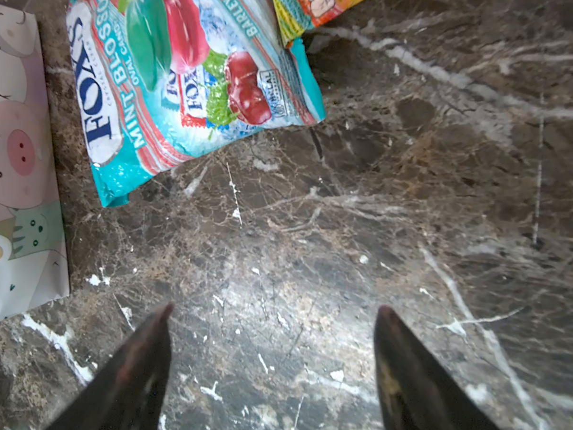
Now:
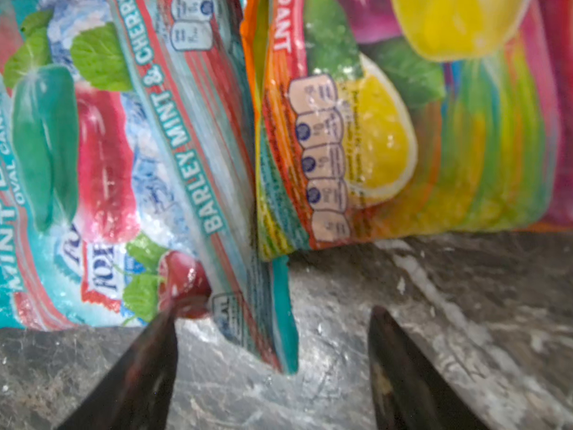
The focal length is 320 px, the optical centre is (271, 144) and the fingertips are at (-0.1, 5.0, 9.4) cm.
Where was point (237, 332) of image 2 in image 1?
[280, 98]
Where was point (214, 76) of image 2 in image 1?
out of view
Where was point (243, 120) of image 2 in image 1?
out of view
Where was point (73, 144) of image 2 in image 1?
[164, 21]
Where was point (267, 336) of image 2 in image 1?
[300, 100]
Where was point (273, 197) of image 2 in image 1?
out of view
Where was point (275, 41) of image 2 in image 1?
out of view
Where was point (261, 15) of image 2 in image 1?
out of view
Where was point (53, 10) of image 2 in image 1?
out of view
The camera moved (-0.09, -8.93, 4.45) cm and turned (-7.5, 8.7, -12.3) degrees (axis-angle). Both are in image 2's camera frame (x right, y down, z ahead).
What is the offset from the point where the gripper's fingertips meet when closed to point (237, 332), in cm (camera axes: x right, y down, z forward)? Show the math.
Same point in image 1: (280, 98)
Lens distortion: small
With the camera's turn undone = (280, 98) rotated by (7.5, -8.7, 12.3) degrees = (246, 52)
Disparity in y = 52 − 332 = -280 px
Pixels from centre = 52 − 144 = -92 px
Depth = (focal length × move down − pixels from centre × move ahead) ÷ disparity = (320 × (-8.93) − (-92) × 4.45) ÷ (-280) = (-2857.6 − (-409.4)) ÷ (-280) = -2448.2 ÷ (-280) = 8.7 cm
Right of the camera ≈ -0.9 cm
Down from the camera ≈ 4.8 cm
Offset = (right, down, depth) − fingertips = (-0.9, 4.8, 8.7) − (-0.1, 5.0, 9.4) = (-0.8, -0.2, -0.7) cm
Would the fingertips close on that exact spot? yes
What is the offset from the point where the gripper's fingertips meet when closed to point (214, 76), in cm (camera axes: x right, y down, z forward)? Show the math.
Same point in image 1: out of view, so can't triangulate
Estimated depth ≈ 9.1 cm
Right of the camera = (x − centre x) × depth ÷ focal length = (214 − 271) × 9.1 ÷ 320 = -1.6 cm
Down from the camera = (y − centre y) × depth ÷ focal length = (76 − 144) × 9.1 ÷ 320 = -1.9 cm
Offset = (right, down, depth) − fingertips = (-1.6, -1.9, 9.1) − (-0.1, 5.0, 9.4) = (-1.5, -6.9, -0.3) cm
Would the fingertips close on that exact spot? no
